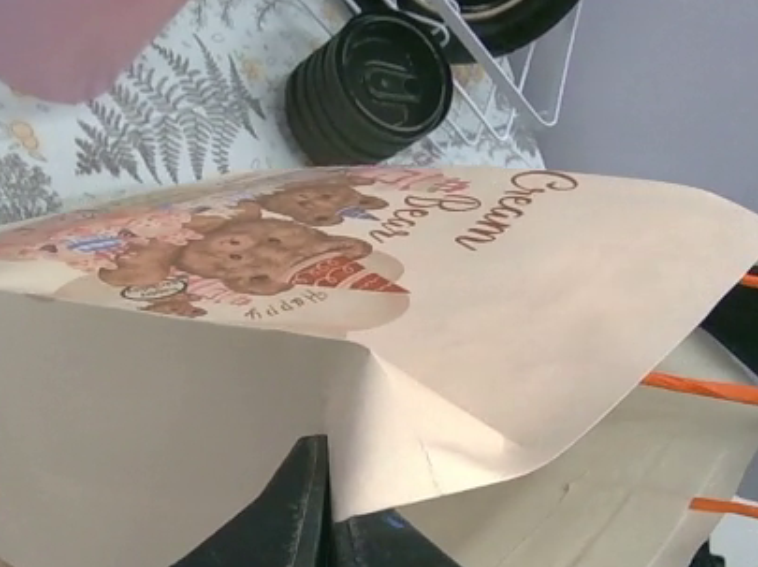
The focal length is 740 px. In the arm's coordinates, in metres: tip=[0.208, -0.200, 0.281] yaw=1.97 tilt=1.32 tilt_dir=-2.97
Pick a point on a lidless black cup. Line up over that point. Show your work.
Lidless black cup: pixel (373, 90)
Where the gripper would land: (328, 458)
Gap right in the picture ≈ 0.186 m
Gap up in the picture ≈ 0.311 m
Picture right, in the arm's axes = (cos(yaw), sin(yaw)) = (cos(1.97), sin(1.97)) = (-0.389, 0.921)
Picture up, in the arm's axes = (-sin(yaw), cos(yaw)) = (-0.921, -0.389)
Move = gap right × picture right + gap up × picture up = 0.186 × (-0.389, 0.921) + 0.311 × (-0.921, -0.389) = (-0.359, 0.050) m
Goal = tip + move = (0.208, -0.200) + (-0.359, 0.050) = (-0.151, -0.150) m
Distance to move = √((-0.359)² + 0.050²) = 0.362 m
Already lined up (within 0.02 m)? 0.362 ≥ 0.02, so no
